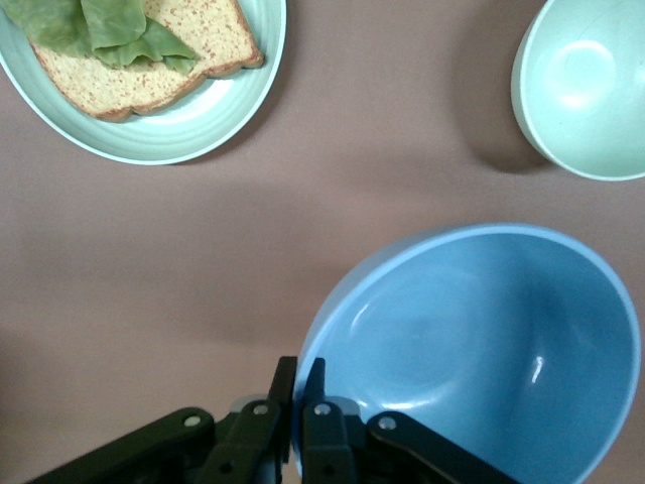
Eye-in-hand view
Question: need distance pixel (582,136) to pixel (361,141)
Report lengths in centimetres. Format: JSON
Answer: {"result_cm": 16.1}

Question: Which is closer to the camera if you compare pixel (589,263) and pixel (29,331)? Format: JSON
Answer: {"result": "pixel (589,263)"}

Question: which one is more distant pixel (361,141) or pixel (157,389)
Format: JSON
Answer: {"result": "pixel (157,389)"}

